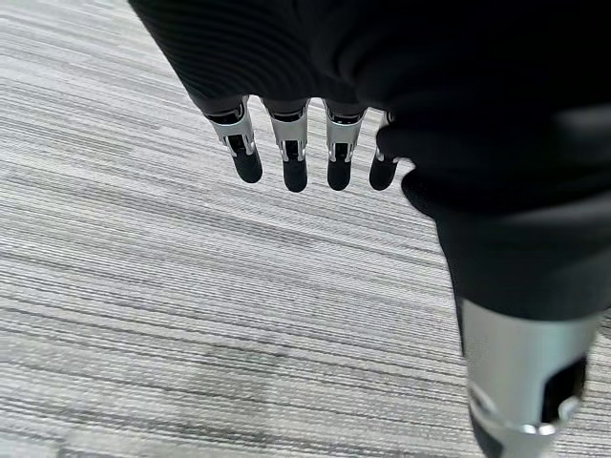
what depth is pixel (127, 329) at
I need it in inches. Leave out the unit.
11.5
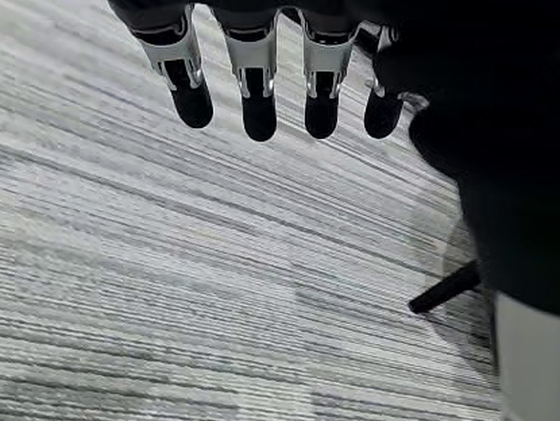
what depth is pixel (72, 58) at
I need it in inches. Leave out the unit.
22.9
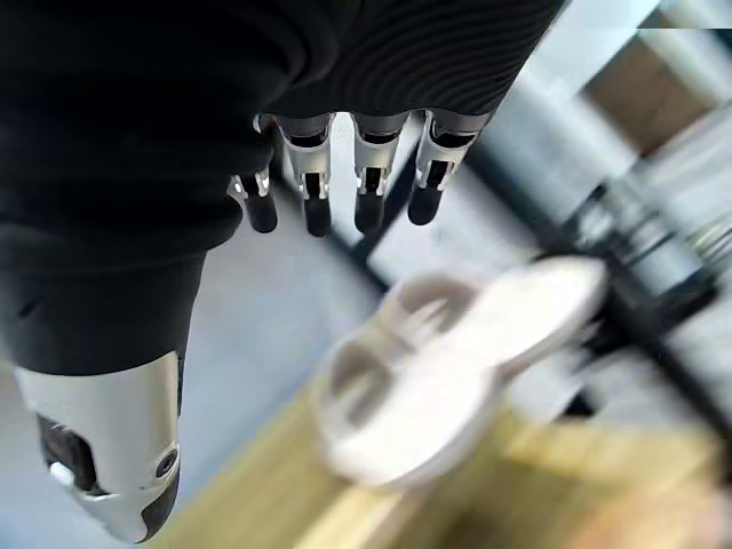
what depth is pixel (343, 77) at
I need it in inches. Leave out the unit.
2.8
